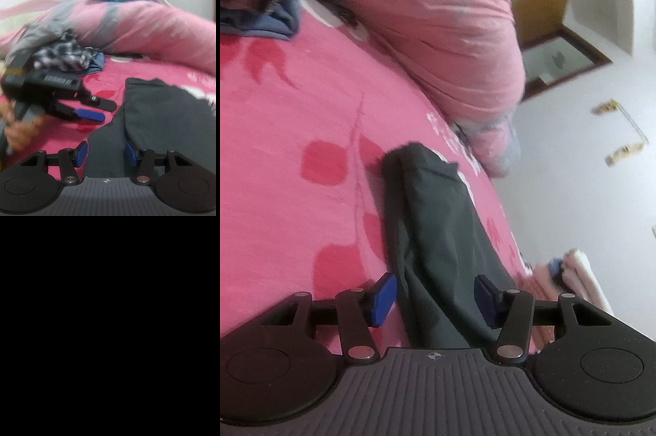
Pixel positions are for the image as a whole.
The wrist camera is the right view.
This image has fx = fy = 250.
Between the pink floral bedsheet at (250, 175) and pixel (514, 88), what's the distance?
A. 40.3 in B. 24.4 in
B.

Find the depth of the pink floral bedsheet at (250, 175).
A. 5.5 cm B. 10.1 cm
B.

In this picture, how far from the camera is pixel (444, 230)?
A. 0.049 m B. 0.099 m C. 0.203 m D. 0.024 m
C.

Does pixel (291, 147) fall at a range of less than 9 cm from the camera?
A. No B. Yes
A.

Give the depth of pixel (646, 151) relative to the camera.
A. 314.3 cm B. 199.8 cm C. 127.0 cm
C.

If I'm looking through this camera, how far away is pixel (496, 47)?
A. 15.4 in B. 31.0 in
A.

